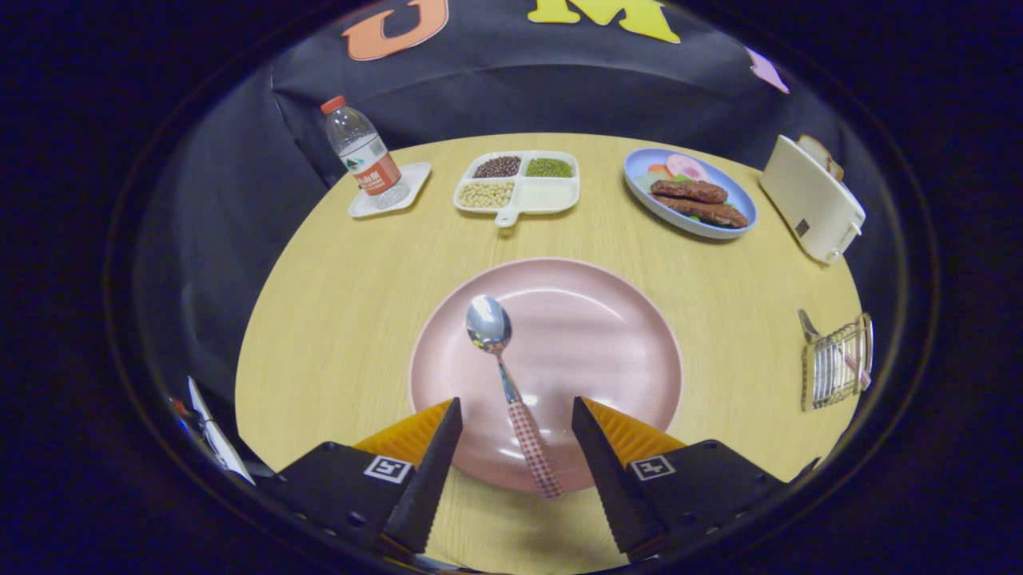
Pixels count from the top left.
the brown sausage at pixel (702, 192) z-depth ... 238 mm
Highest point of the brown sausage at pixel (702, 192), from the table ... 48 mm
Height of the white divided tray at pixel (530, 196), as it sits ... 20 mm
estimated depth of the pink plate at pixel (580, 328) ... 210 mm
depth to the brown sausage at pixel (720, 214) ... 228 mm
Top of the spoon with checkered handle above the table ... 39 mm
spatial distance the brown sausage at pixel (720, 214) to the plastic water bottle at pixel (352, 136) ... 487 mm
